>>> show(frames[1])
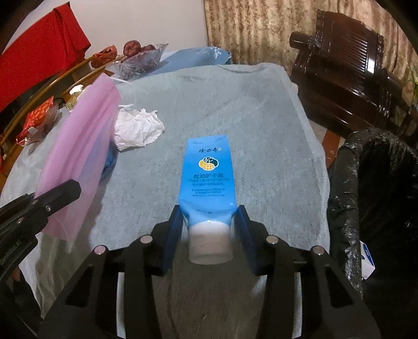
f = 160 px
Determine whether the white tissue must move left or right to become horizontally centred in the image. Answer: right
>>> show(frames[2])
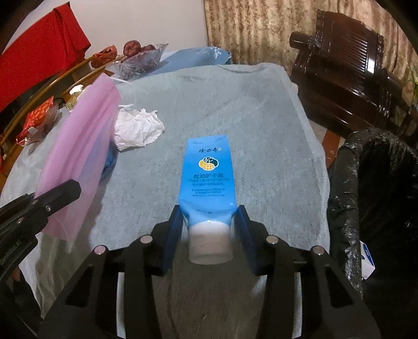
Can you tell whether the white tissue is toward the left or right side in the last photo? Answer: left
